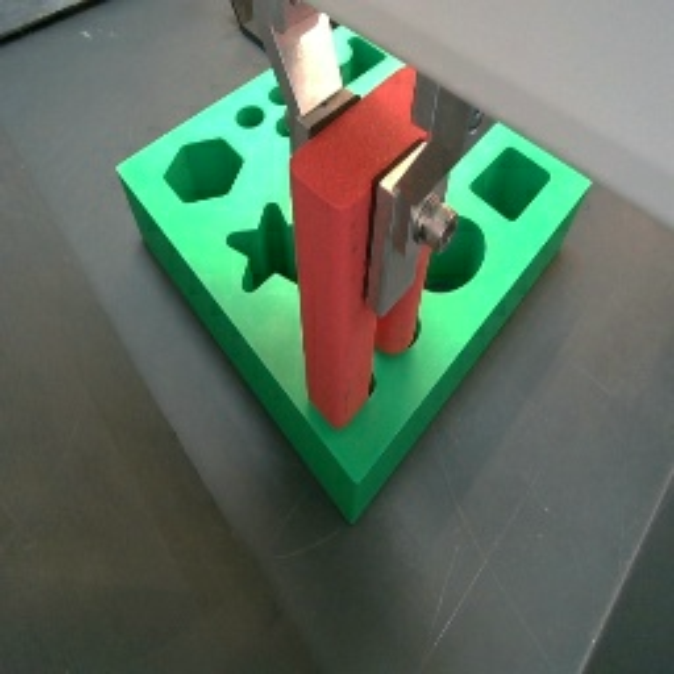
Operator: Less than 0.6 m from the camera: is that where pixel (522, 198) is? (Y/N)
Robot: Y
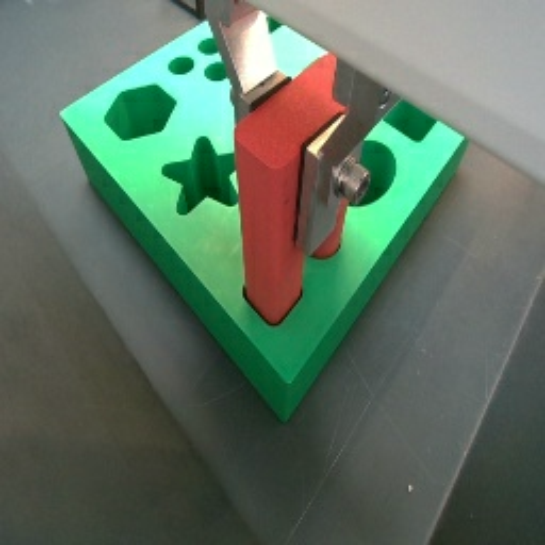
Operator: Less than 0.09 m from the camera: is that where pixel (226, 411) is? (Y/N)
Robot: N
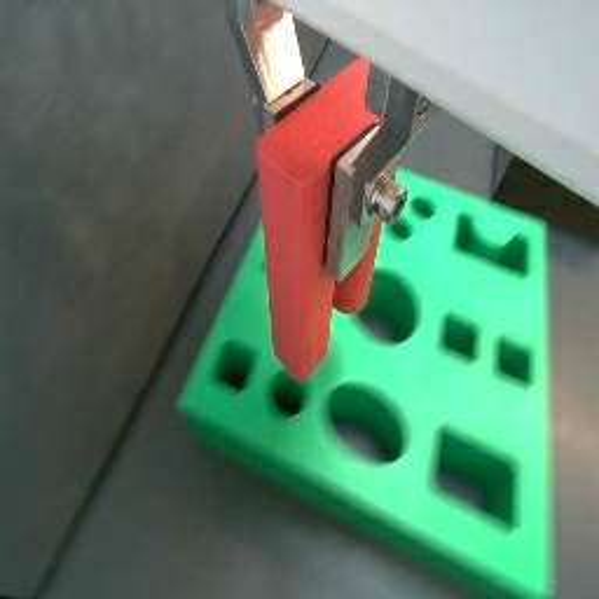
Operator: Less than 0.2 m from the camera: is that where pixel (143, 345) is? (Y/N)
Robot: N
